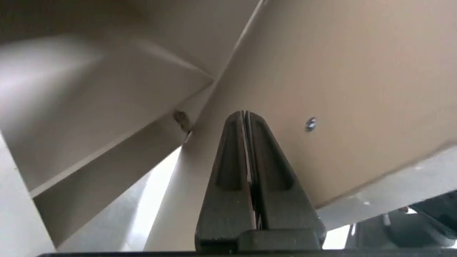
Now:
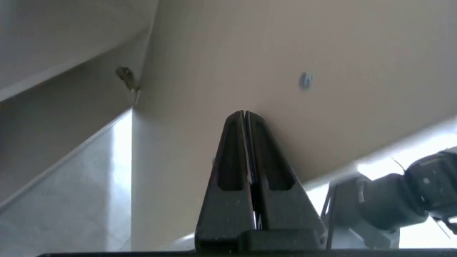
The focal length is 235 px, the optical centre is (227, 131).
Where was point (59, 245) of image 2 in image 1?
out of view
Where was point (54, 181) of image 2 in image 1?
[109, 214]
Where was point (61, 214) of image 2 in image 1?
[114, 247]
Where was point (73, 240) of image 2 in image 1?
out of view
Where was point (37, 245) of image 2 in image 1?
out of view
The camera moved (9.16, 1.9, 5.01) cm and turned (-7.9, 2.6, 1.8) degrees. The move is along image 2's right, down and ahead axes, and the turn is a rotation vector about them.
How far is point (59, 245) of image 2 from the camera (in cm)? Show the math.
Match in image 1: out of view, so can't triangulate
Estimated depth ≈ 50.6 cm
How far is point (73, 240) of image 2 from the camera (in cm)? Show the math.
Match in image 1: out of view, so can't triangulate
Estimated depth ≈ 52.2 cm
